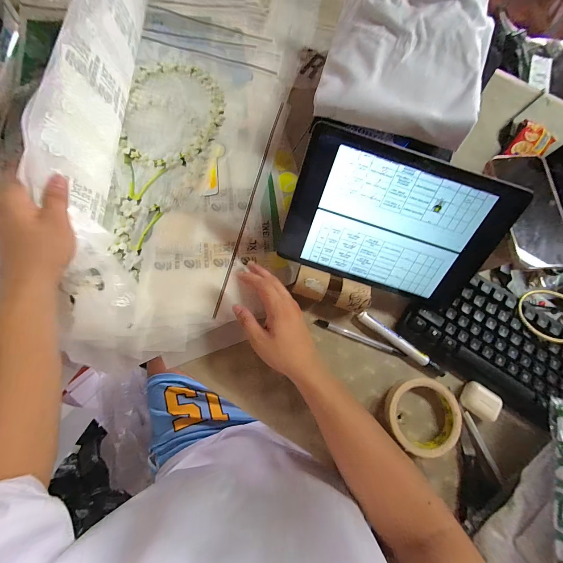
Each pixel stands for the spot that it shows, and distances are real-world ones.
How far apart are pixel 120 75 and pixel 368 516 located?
2.046ft

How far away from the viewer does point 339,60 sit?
36.3 cm

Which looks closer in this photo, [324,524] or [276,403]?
[324,524]

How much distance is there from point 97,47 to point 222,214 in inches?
9.24

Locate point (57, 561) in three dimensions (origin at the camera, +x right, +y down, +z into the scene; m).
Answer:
(-0.160, 0.200, 0.185)

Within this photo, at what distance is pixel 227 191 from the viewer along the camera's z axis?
39.9cm

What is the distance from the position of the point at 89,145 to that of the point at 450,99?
1.494 ft

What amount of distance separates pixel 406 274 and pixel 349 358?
0.465 ft

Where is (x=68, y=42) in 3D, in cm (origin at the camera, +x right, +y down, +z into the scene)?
(-22.5, -25.3, 27.4)

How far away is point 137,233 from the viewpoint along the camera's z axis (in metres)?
0.380

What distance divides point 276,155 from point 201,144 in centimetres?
11.9

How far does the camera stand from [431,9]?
35.5 centimetres

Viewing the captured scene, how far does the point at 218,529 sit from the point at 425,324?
1.117 ft

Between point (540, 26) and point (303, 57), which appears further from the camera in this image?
point (540, 26)

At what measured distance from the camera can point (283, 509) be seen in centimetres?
28.9

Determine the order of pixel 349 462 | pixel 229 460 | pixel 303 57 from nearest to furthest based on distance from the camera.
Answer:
pixel 349 462, pixel 229 460, pixel 303 57

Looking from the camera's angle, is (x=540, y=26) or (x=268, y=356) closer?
(x=268, y=356)

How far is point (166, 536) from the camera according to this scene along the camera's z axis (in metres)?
0.229

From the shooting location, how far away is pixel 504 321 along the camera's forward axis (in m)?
0.363

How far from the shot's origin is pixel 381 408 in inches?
14.11

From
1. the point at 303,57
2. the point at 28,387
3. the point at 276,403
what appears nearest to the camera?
the point at 28,387

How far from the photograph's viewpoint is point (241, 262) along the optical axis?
0.385m

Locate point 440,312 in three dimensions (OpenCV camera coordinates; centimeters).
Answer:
(22.7, 4.5, 36.9)
